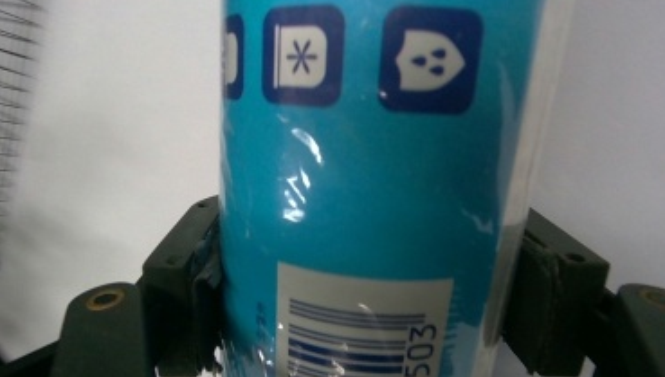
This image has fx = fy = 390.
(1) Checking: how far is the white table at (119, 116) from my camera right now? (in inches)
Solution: about 9.8 in
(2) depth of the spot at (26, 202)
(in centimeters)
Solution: about 30.2 cm
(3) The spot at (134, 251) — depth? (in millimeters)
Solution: about 235 mm
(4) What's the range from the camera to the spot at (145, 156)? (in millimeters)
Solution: about 234 mm
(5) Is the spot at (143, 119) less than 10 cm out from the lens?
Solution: nope
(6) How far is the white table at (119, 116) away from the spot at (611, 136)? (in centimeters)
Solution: about 25.7 cm
